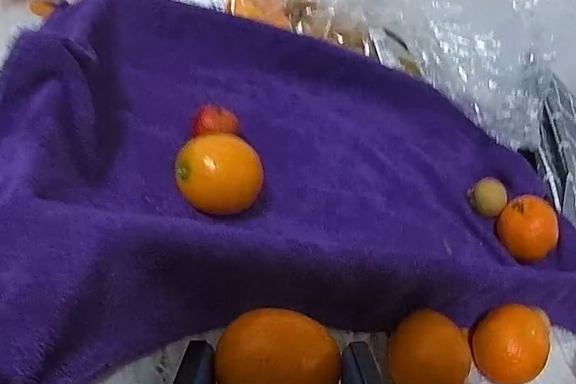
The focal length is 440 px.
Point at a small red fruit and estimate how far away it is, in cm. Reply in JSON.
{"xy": [214, 119], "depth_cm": 19.4}
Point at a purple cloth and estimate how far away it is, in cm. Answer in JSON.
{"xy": [76, 260], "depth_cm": 10.5}
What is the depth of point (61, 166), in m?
0.13
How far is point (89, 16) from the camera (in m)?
0.20
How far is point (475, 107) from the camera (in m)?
0.33
